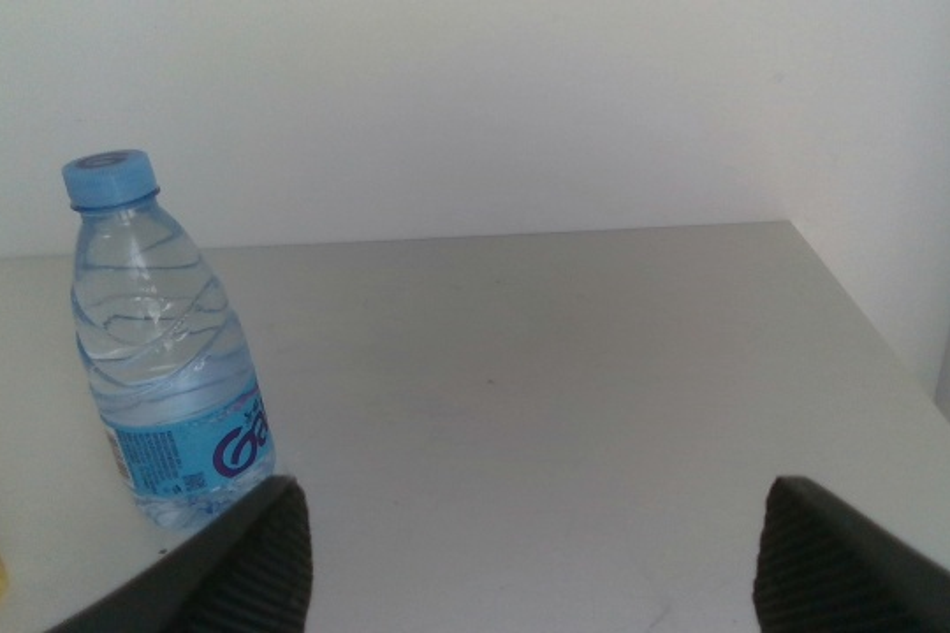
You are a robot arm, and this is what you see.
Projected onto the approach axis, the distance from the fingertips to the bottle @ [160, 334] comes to 186 millimeters.
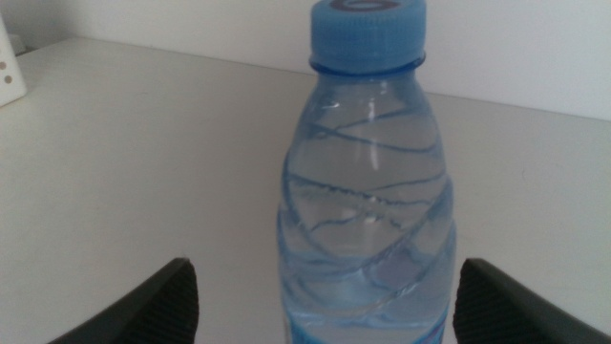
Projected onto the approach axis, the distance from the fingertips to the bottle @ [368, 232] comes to 159 millimeters.
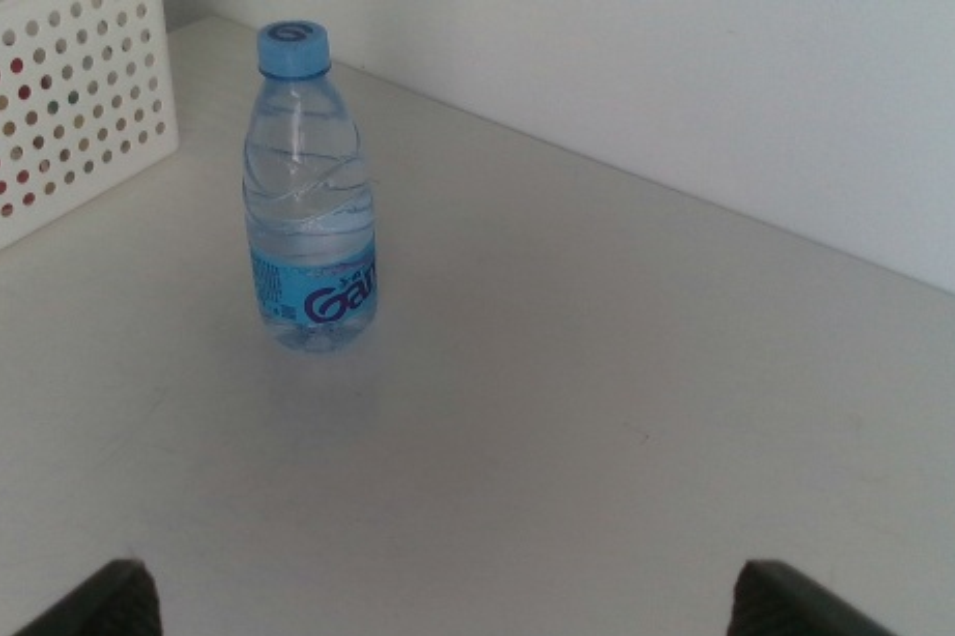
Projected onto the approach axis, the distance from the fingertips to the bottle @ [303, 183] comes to 341 millimeters.
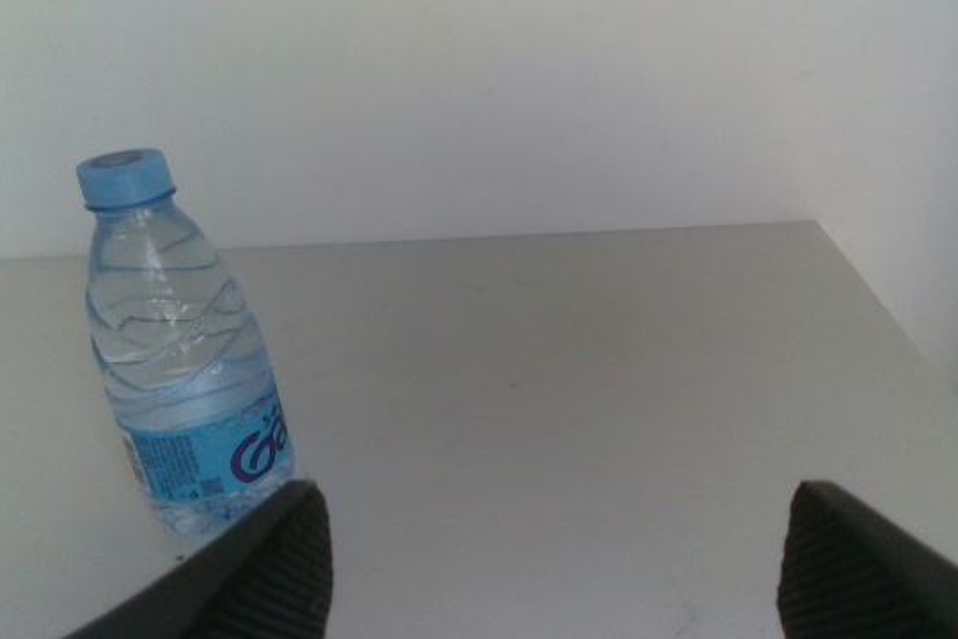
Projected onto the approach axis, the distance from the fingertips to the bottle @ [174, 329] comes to 183 millimeters.
